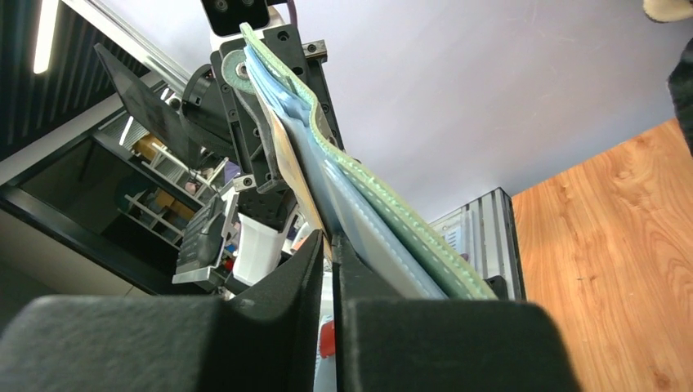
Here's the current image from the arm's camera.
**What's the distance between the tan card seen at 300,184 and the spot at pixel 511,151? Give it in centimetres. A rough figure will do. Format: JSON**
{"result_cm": 60}

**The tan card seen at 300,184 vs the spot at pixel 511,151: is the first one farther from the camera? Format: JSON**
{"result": false}

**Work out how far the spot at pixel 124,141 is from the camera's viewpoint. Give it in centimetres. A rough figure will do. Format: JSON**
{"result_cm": 403}

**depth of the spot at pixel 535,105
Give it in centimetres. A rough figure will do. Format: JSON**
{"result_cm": 57}

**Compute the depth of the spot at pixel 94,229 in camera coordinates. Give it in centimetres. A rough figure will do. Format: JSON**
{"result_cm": 376}

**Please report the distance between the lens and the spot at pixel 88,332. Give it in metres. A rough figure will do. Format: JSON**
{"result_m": 0.03}

